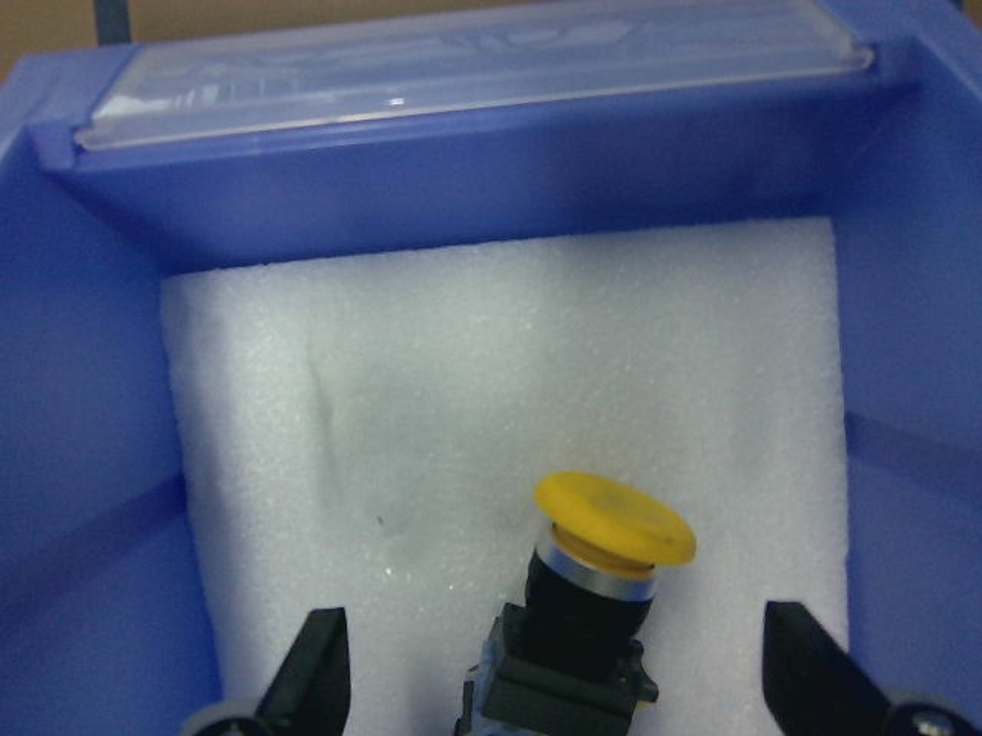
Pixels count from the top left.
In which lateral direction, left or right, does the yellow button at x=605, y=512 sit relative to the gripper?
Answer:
Right, judging by the image.
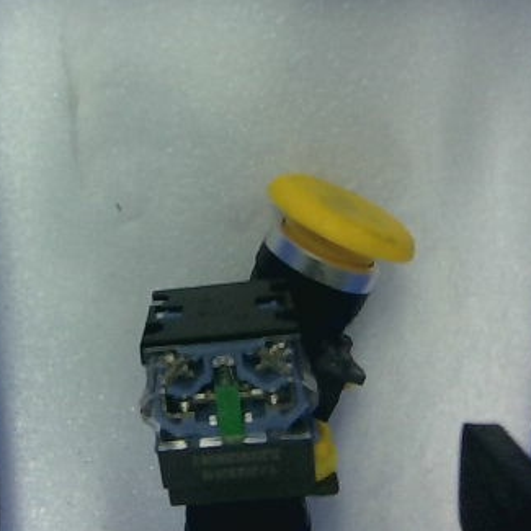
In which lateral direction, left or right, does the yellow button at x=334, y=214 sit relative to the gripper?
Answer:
Right, judging by the image.
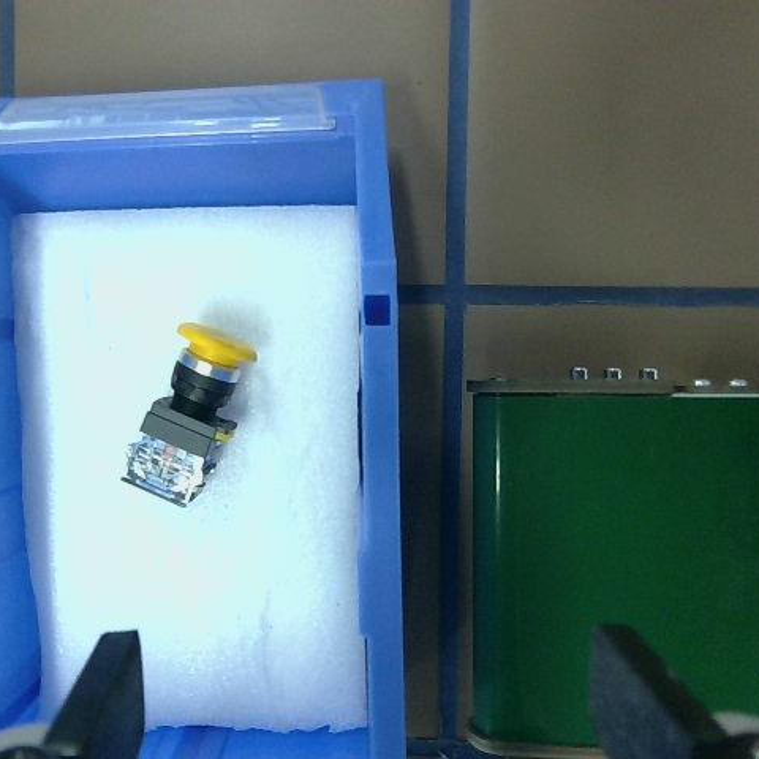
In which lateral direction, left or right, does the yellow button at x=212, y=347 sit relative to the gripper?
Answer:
Left, judging by the image.
